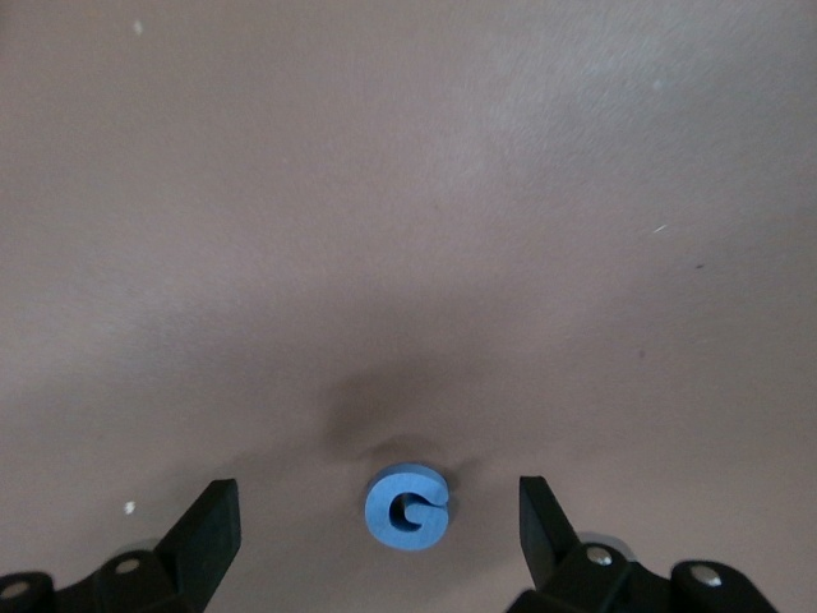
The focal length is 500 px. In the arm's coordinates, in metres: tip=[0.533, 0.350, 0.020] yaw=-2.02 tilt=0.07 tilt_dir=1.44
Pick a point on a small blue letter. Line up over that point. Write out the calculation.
Small blue letter: pixel (405, 507)
Going straight down, the gripper lands at: (386, 457)
Error right in the image ≈ 0.007 m
Error up in the image ≈ -0.018 m
Image right, in the arm's axes = (cos(yaw), sin(yaw)) = (cos(-2.02), sin(-2.02)) = (-0.434, -0.901)
Image up, in the arm's axes = (-sin(yaw), cos(yaw)) = (0.901, -0.434)
Move = error right × image right + error up × image up = 0.007 × (-0.434, -0.901) + (-0.018) × (0.901, -0.434) = (-0.019, 0.002) m
Target = tip + move = (0.533, 0.350) + (-0.019, 0.002) = (0.514, 0.352) m
Length of the move = √((-0.019)² + 0.002²) = 0.019 m
Lined up already (within 0.02 m)? 0.019 < 0.02, so yes
